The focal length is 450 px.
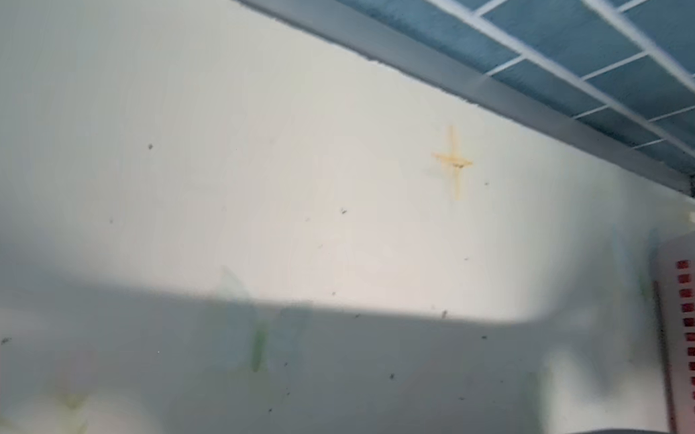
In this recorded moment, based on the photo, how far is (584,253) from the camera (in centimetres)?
36.5

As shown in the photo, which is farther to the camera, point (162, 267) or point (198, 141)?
point (198, 141)

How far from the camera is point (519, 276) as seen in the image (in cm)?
29.5

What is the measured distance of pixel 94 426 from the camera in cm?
10.9

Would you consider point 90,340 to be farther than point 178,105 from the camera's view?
No

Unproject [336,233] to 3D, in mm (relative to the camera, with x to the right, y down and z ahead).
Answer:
(-6, 8, 192)

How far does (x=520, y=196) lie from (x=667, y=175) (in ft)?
1.090

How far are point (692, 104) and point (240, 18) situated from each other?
1.299 feet

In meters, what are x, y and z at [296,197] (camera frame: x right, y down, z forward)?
(-0.021, -0.006, 0.180)

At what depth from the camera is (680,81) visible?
39.3cm

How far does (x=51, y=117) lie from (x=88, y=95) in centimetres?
1.4

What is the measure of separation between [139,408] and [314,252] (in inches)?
3.46

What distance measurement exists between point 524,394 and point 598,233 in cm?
16.0

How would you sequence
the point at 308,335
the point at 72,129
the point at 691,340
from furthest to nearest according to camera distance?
the point at 691,340 → the point at 308,335 → the point at 72,129

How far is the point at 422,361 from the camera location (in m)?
0.217

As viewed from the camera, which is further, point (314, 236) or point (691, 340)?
point (691, 340)

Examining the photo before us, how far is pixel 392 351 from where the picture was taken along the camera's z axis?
203mm

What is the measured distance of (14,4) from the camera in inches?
4.72

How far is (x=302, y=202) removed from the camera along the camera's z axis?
18.2 cm

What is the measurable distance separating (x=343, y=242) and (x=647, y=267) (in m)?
0.366

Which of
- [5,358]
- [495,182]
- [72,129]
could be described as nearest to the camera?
[5,358]

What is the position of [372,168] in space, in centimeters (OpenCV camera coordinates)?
(0.9, -1.8, 21.7)

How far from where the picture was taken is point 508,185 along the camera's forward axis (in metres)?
0.302
